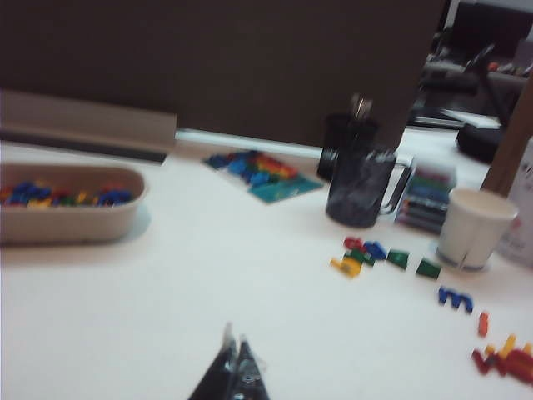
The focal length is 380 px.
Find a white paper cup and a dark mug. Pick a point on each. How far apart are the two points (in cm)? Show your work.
White paper cup: at (480, 216), depth ≈ 40.1 cm
Dark mug: at (365, 164), depth ≈ 46.9 cm
Offset in the image plane ≈ 12.0 cm
Depth offset = 46.9 - 40.1 = 6.8 cm
Total distance = √(offset in the image plane² + depth offset²) = √(12.0² + 6.8²) = 13.8 cm
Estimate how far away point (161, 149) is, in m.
0.66
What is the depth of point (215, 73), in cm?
66.3
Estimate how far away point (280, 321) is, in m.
0.34
